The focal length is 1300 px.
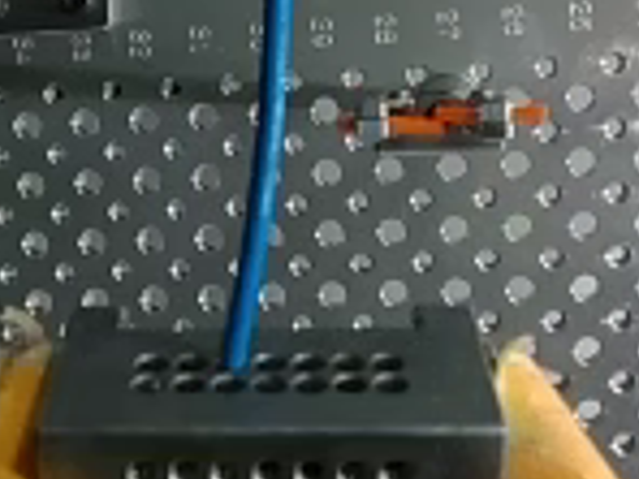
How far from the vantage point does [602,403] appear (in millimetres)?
419

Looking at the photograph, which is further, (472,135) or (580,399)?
(580,399)

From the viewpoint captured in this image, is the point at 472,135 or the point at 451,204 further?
the point at 451,204

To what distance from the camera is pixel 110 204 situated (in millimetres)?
428

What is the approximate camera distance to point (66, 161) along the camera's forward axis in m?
0.427

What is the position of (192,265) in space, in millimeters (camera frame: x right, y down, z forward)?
(-42, 9, 427)

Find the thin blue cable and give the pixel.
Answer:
(278, 79)

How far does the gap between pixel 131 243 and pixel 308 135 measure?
2.72 inches

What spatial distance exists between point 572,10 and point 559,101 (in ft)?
0.092

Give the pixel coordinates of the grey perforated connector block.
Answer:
(274,416)

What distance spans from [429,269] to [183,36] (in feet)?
0.360

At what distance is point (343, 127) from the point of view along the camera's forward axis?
41.6 cm

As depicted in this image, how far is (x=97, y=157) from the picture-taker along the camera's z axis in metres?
0.426

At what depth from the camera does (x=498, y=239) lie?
0.416m

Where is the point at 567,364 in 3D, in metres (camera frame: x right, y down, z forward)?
(0.079, 0.040, 0.419)

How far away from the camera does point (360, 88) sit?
41.5cm

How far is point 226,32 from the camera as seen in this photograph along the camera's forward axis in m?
0.417

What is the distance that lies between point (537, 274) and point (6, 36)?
0.620ft
